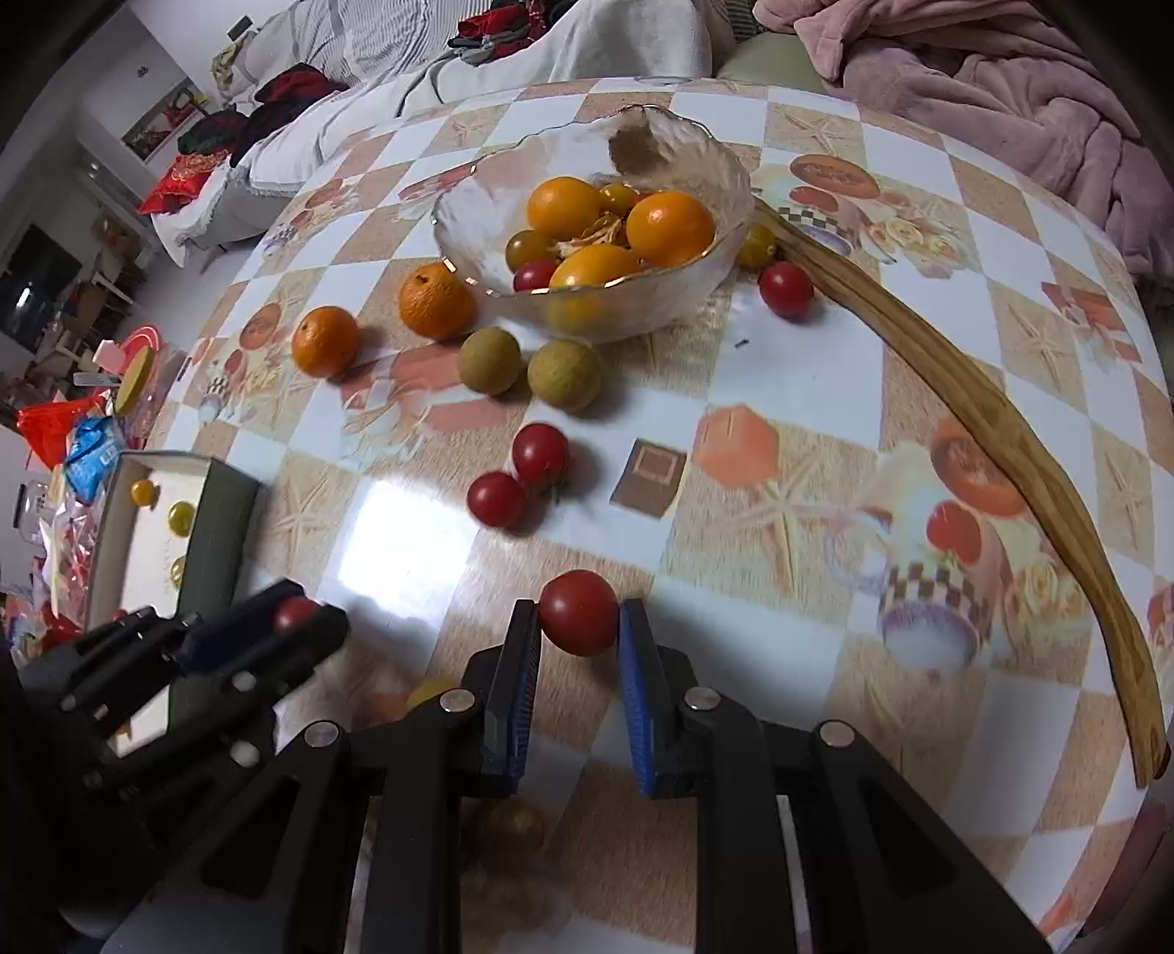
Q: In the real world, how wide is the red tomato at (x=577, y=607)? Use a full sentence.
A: In reality, the red tomato at (x=577, y=607) is 2.1cm wide.
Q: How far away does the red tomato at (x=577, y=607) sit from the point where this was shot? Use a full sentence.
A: From the viewpoint of this photo, the red tomato at (x=577, y=607) is 11.2cm away.
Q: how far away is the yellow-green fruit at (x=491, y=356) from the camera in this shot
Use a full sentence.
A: Seen from the camera, the yellow-green fruit at (x=491, y=356) lies at a depth of 15.9cm.
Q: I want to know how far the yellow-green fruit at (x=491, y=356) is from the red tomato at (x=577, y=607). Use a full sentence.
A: The distance of the yellow-green fruit at (x=491, y=356) from the red tomato at (x=577, y=607) is about 9.8cm.
